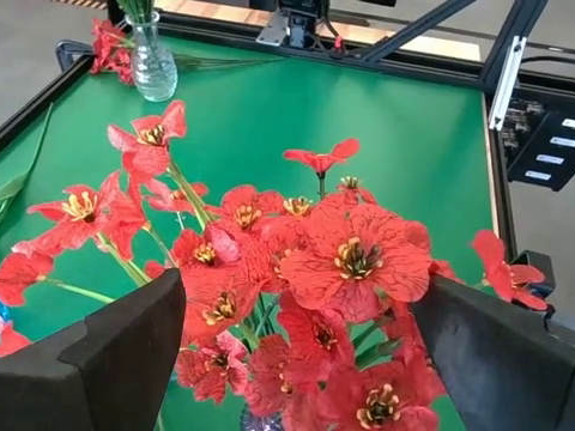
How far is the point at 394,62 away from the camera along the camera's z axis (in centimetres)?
75.6

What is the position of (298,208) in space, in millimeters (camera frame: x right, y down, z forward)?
(4, -2, 145)

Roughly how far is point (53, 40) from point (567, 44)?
350.7cm

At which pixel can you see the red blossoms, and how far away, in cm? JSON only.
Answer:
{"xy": [342, 259], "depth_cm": 10.5}

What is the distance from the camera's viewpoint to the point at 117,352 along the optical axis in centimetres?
6.6

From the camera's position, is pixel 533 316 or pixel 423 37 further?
pixel 423 37

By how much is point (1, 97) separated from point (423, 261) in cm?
261.5

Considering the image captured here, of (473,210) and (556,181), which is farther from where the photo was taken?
(556,181)

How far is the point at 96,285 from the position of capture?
43.7 centimetres

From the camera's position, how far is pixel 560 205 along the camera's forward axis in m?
1.672

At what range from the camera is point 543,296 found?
0.416m

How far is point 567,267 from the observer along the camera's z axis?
147.9 centimetres

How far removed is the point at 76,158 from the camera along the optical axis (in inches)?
22.23

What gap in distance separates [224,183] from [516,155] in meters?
0.622

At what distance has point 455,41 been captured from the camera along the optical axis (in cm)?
84.2

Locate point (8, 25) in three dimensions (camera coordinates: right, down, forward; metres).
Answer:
(-1.898, -1.295, 2.531)

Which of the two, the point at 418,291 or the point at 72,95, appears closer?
the point at 418,291

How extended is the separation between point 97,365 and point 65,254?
0.468 metres
